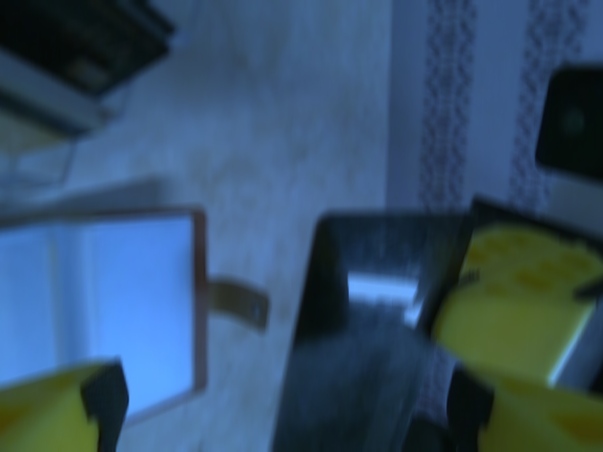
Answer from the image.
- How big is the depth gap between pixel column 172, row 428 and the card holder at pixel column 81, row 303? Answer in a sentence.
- Depth-wise, pixel column 172, row 428 exceeds the card holder at pixel column 81, row 303 by 79 millimetres.
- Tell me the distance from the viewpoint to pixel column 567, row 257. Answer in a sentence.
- The photo places pixel column 567, row 257 at a depth of 135 millimetres.
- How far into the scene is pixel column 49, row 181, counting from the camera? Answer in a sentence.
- Measured from the camera, pixel column 49, row 181 is 165 millimetres away.
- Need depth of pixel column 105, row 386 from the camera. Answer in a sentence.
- Pixel column 105, row 386 sits 82 millimetres from the camera.
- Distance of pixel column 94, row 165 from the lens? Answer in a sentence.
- Pixel column 94, row 165 appears at a camera distance of 183 millimetres.
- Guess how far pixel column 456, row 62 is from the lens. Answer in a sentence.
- From where the picture was taken, pixel column 456, row 62 is about 629 millimetres away.
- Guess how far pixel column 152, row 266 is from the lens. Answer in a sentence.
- The camera sees pixel column 152, row 266 at a depth of 203 millimetres.
